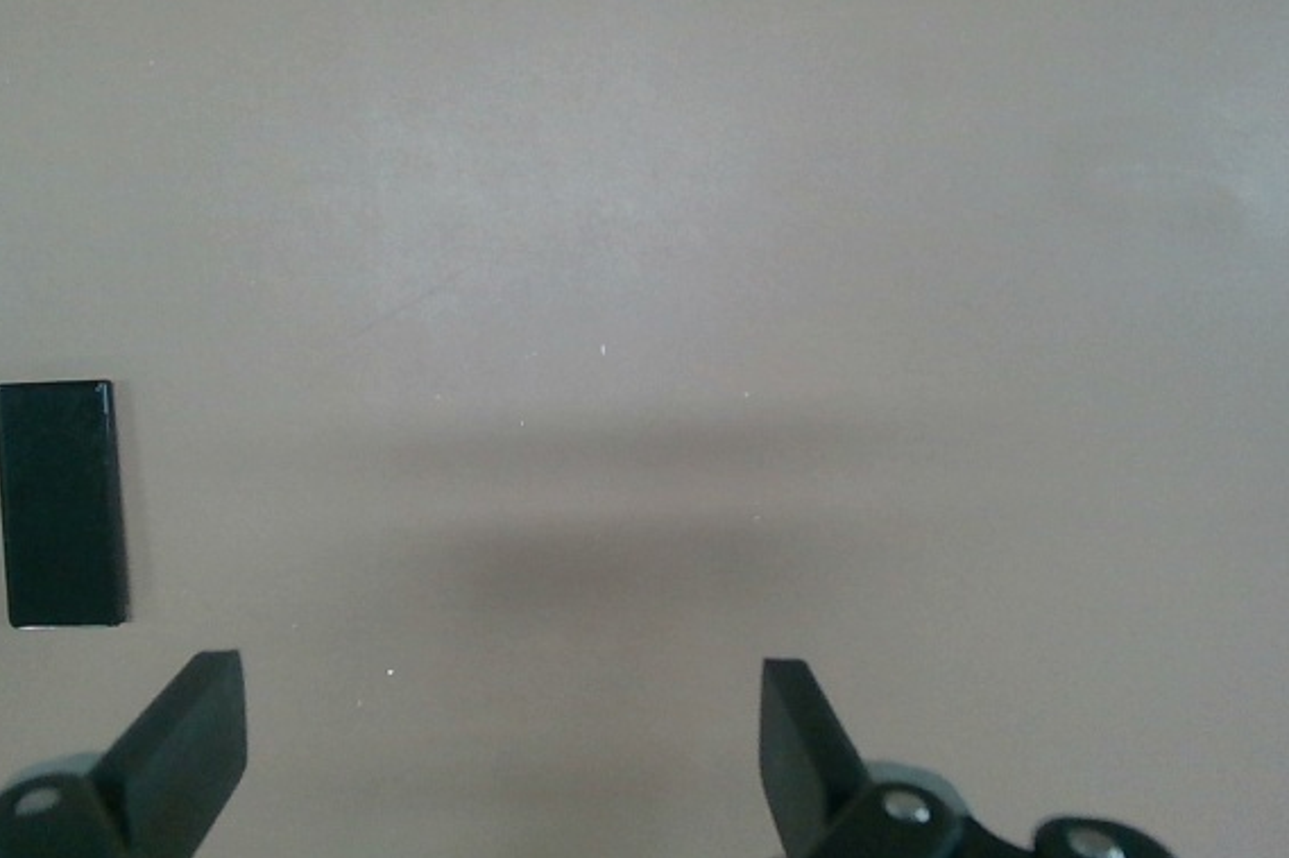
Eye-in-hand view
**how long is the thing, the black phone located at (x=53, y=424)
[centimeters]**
approx. 15.5 centimeters

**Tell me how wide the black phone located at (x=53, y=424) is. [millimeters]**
approx. 74 millimeters

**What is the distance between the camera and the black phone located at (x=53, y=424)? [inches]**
approx. 21.5 inches

